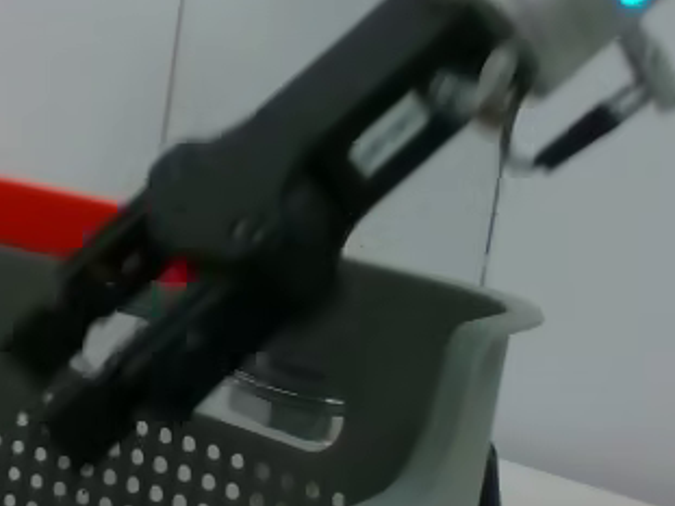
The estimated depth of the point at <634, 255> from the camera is 93.9 centimetres.
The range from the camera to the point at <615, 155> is 93.9 centimetres.
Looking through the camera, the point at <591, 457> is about 96.3 centimetres away.
